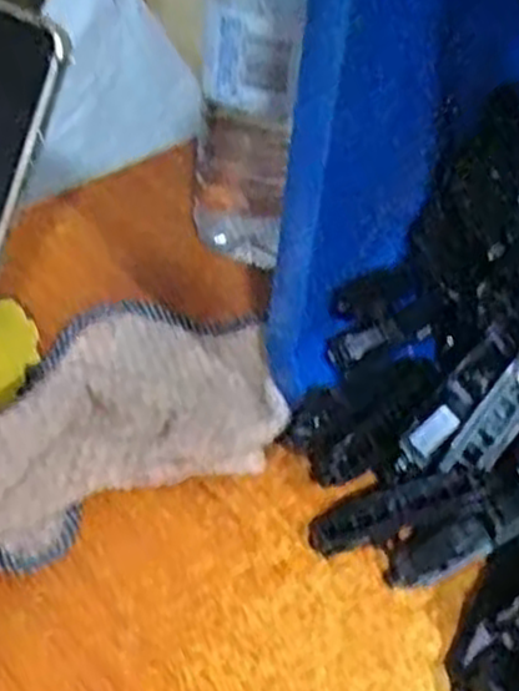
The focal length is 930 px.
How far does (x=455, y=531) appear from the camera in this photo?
1.291ft

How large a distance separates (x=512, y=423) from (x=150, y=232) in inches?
9.68

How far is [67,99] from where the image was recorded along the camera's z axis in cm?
71.2

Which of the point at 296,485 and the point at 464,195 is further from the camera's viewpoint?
the point at 464,195

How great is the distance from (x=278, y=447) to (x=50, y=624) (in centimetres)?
12.8

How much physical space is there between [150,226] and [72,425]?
7.48 inches

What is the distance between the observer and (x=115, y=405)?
40.5 cm

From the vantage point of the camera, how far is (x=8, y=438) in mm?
378

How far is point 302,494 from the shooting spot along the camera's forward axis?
0.42 meters

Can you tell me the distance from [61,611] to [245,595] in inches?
2.92

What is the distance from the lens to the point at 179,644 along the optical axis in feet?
1.21

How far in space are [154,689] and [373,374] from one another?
0.17 meters

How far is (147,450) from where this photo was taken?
38.4 centimetres

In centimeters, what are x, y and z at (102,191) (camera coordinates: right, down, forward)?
(-9.4, -9.3, 56.3)

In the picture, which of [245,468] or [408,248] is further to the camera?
[408,248]

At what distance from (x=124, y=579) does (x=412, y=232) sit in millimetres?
241

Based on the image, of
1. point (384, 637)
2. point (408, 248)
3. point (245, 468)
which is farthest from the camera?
point (408, 248)

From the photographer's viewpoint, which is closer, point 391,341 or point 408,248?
point 391,341

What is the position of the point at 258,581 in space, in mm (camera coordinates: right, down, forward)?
(0, 99, 392)

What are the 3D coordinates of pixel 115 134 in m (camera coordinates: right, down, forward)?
(-0.123, -0.181, 0.799)

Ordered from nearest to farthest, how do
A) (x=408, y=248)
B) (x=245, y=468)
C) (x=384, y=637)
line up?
(x=384, y=637) < (x=245, y=468) < (x=408, y=248)

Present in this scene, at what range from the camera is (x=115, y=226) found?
553 millimetres

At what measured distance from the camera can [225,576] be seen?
392 millimetres
